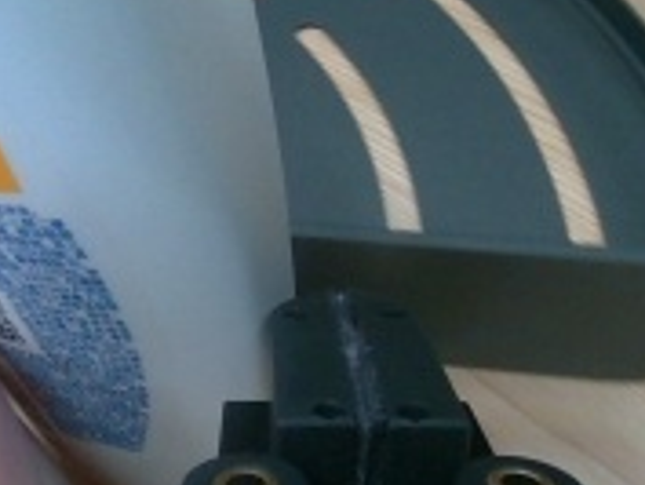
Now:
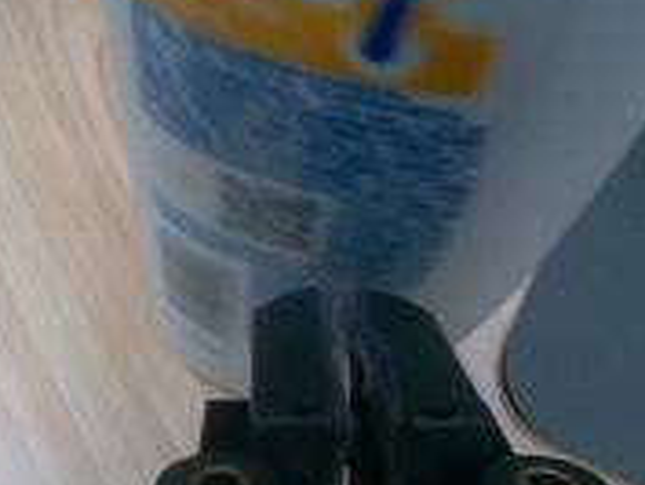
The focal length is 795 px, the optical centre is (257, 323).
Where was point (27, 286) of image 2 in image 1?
out of view
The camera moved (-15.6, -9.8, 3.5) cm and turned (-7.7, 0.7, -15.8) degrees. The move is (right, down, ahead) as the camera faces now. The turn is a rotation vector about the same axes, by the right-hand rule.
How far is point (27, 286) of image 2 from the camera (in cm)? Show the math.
In image 1: out of view, so can't triangulate
Depth ≈ 16.4 cm
